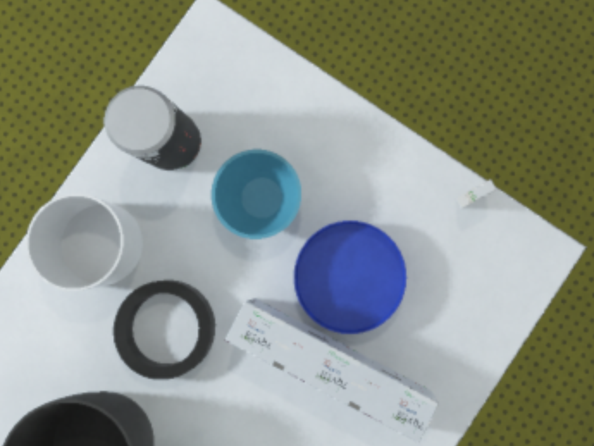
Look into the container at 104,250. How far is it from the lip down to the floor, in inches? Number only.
3
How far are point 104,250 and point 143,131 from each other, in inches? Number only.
7
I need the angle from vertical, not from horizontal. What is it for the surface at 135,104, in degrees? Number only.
90
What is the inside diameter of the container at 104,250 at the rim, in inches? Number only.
4
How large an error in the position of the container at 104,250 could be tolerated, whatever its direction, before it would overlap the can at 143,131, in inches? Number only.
2
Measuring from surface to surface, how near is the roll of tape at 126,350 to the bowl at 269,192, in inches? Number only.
3
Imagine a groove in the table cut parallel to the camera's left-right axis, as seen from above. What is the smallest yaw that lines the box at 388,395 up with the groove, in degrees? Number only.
28
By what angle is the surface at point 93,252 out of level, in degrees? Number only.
0
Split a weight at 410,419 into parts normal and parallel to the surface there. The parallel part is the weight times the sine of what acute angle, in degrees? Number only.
0
